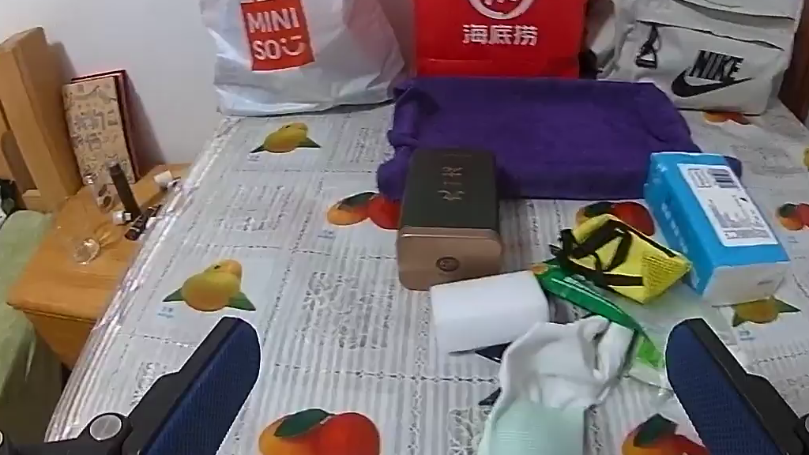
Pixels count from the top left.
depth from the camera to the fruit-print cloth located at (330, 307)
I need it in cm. 37.5 cm.
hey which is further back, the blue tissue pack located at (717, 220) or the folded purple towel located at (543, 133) The folded purple towel.
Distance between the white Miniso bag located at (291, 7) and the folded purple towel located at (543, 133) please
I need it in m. 0.337 m.
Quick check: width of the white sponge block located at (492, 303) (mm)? 50 mm.
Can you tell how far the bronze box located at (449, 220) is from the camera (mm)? 374 mm.
